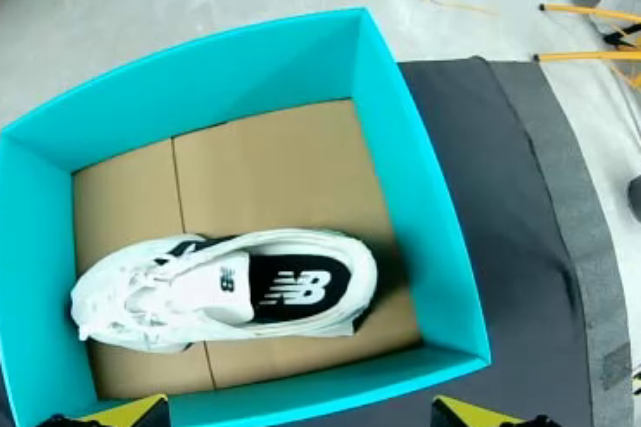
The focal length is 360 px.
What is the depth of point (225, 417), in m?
0.224
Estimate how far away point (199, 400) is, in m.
0.301
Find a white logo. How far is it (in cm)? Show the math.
Pixel: (303, 289)
Opposite edges: (270, 288), (325, 288)
Size in the image = 325 - 270 = 55 px
Physical size: about 4.7 cm
Distance from the camera = focal length * physical size / size in the image = 360 * 4.7 / 55 = 30.8 cm
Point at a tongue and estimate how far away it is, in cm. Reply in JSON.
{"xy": [215, 289], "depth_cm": 26.3}
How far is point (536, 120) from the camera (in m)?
0.378
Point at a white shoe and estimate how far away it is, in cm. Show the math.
Pixel: (161, 294)
Opposite edges: (218, 239), (228, 340)
Size in the image = sqrt((228 - 218)^2 + (340 - 239)^2) = 101 px
Physical size: about 7.7 cm
Distance from the camera = focal length * physical size / size in the image = 360 * 7.7 / 101 = 27.4 cm
